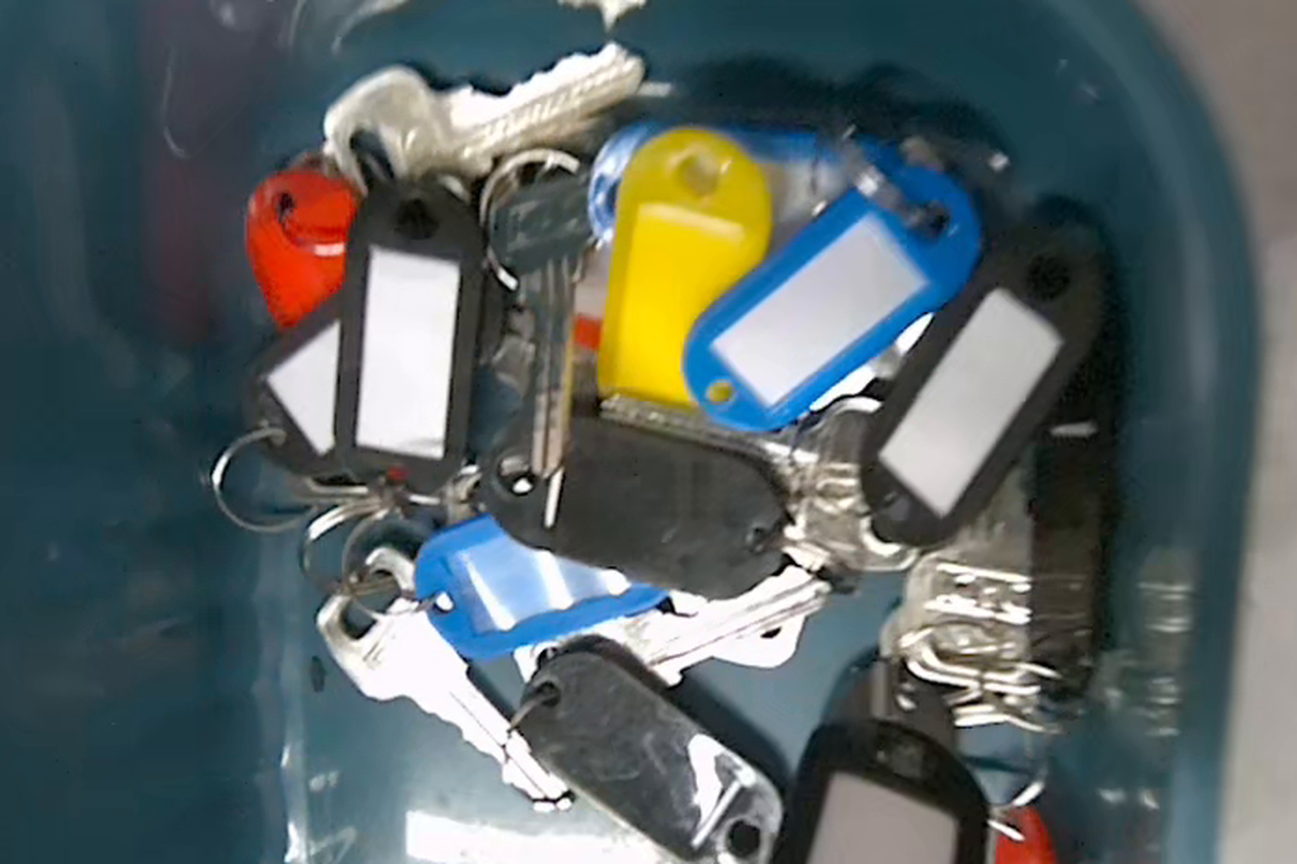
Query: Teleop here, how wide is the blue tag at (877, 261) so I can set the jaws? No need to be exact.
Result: I'd say 2 cm.
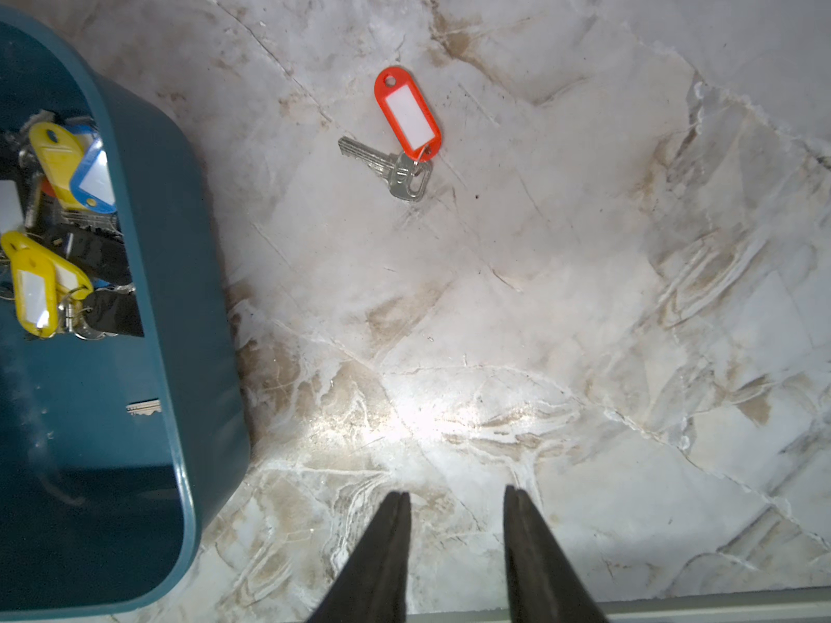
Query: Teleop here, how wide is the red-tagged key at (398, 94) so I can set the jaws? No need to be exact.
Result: I'd say 2 cm.
